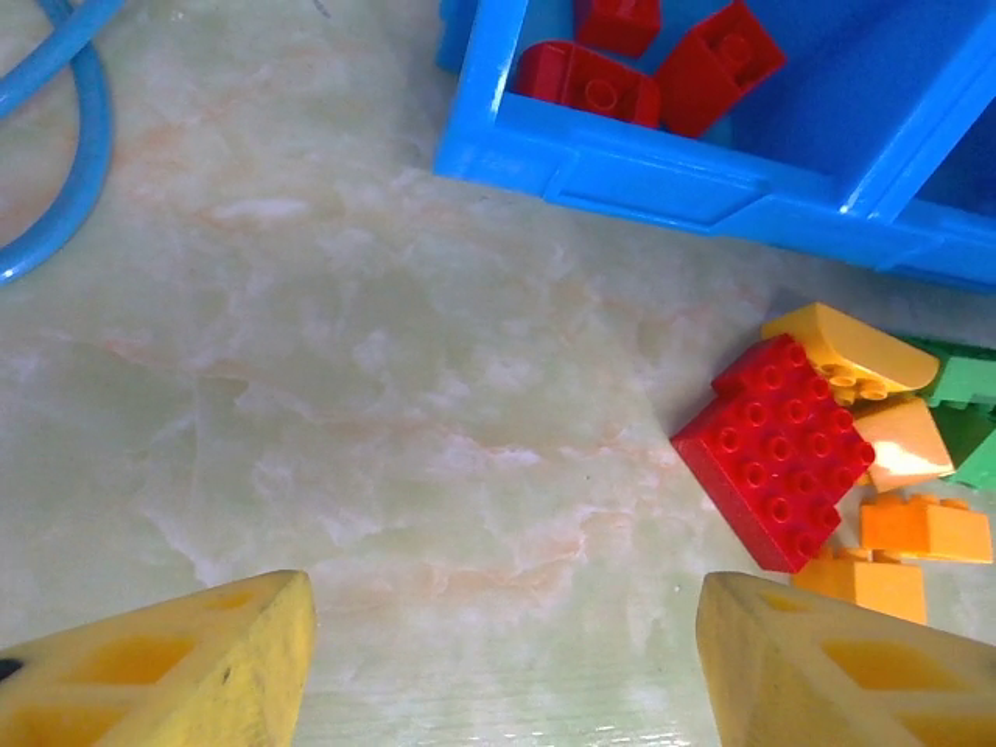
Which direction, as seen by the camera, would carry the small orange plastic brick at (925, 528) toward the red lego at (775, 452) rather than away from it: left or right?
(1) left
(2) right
1

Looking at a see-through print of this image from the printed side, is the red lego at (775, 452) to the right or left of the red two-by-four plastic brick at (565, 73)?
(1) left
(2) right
2

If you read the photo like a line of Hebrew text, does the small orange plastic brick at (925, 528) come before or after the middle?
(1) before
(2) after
1

